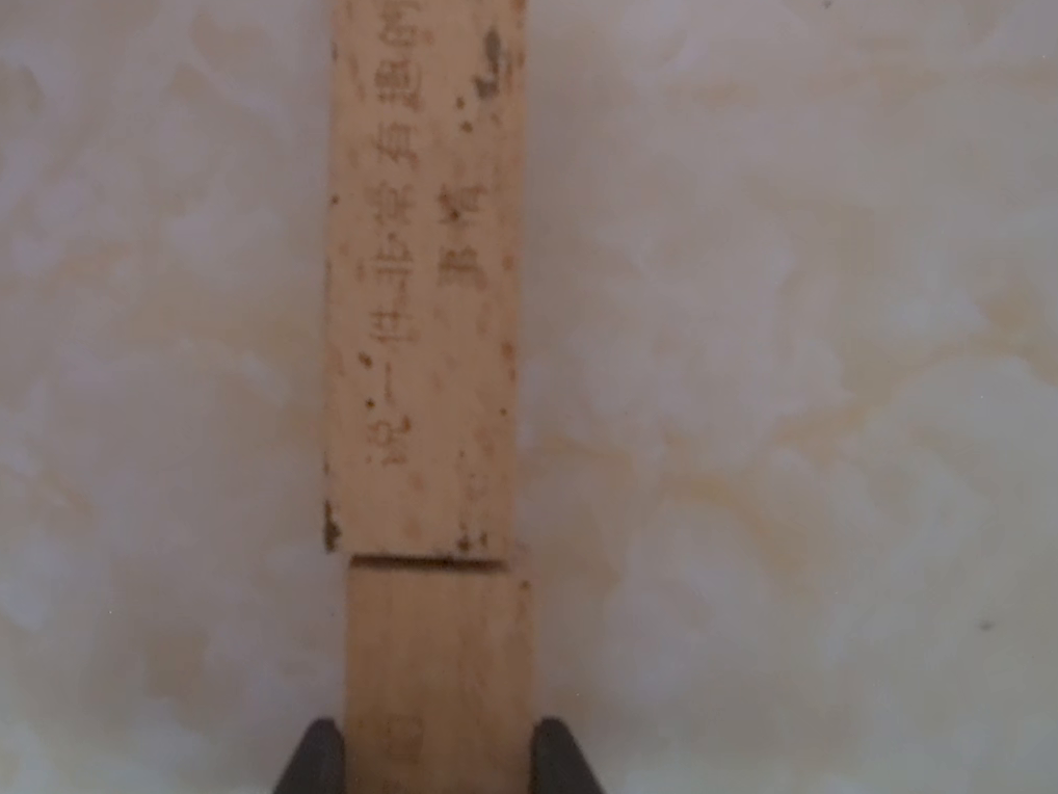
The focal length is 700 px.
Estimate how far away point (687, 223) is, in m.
0.098
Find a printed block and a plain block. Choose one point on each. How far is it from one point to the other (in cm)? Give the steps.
Printed block: pixel (427, 226), depth ≈ 8.1 cm
Plain block: pixel (438, 645), depth ≈ 8.3 cm
Gap in the image plane ≈ 4.7 cm
Depth gap = 8.3 - 8.1 = 0.2 cm
Distance = √(gap in the image plane² + depth gap²) = √(4.7² + 0.2²) = 4.7 cm
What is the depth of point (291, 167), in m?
0.099
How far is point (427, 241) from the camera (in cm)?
8.1
